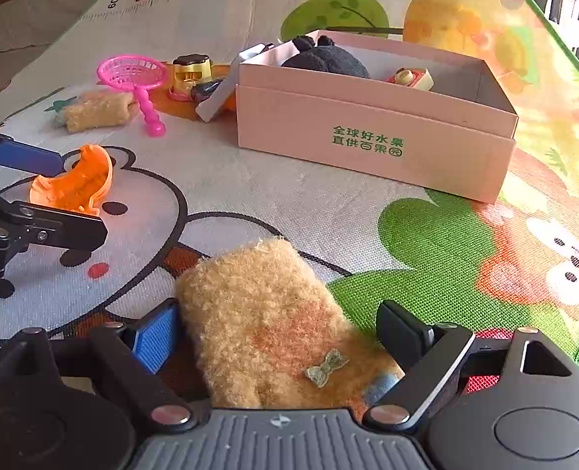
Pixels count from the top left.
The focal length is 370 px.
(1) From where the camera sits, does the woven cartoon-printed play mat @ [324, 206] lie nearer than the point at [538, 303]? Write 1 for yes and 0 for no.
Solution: 0
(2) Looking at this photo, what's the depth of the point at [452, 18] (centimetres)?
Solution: 42.5
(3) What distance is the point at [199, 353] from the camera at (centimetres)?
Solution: 11.8
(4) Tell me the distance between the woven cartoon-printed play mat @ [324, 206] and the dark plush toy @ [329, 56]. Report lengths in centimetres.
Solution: 13.4
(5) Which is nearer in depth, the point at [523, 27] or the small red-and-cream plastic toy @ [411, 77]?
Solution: small red-and-cream plastic toy @ [411, 77]
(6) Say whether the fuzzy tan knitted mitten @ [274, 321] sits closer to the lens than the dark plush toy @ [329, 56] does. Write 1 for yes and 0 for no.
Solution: 1
